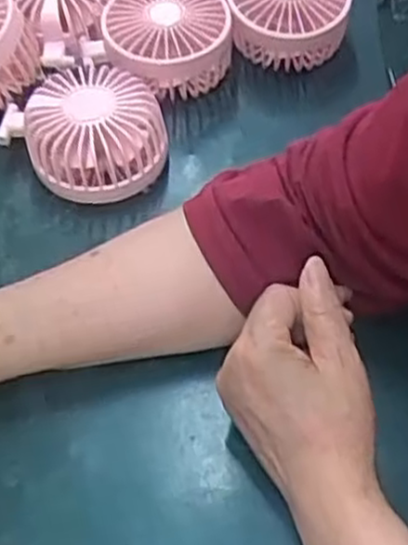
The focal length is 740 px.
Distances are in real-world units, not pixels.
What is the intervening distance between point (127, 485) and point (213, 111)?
0.281 m

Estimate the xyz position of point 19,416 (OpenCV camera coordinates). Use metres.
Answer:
(-0.102, 0.081, 0.412)

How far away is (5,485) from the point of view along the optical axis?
0.390 meters

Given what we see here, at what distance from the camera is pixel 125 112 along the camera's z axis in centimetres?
48.8

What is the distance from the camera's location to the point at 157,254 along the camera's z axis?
1.338 feet

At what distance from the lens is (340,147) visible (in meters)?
0.384

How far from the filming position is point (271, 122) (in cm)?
55.7

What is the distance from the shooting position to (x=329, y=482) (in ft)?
1.070

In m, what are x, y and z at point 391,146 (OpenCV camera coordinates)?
(0.089, -0.058, 0.352)

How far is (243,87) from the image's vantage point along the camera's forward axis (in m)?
0.563

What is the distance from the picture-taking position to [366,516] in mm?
314

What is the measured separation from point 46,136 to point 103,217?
58 millimetres

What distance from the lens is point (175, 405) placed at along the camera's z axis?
412 millimetres

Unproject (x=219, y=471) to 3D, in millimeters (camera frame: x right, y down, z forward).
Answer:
(9, 109, 393)
